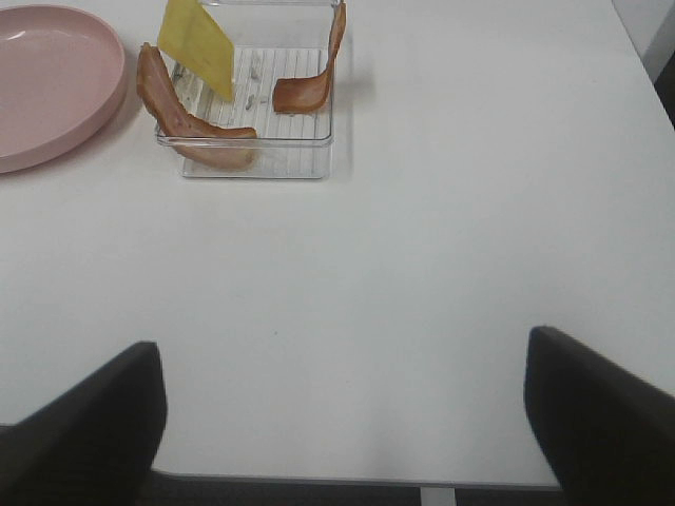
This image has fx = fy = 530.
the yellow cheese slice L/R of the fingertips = left
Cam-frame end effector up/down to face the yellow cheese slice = up
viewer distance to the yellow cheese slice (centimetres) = 45.4
